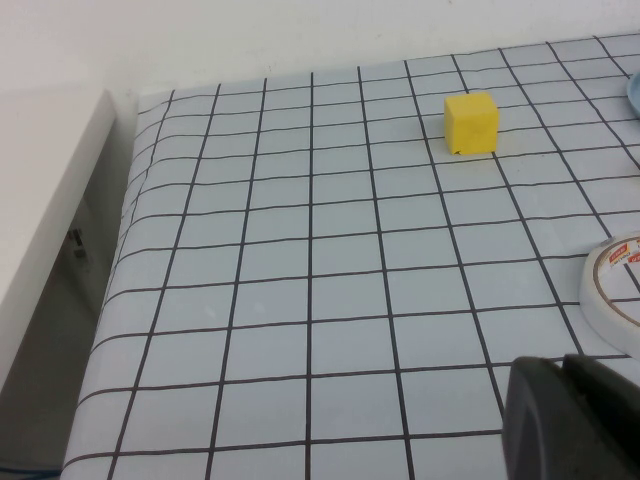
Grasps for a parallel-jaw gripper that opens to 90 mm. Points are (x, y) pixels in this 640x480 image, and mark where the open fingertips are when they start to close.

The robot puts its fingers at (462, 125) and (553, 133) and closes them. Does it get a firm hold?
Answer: No

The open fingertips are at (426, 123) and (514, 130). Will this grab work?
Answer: Yes

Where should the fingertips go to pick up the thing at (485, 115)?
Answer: [[432, 139], [504, 132]]

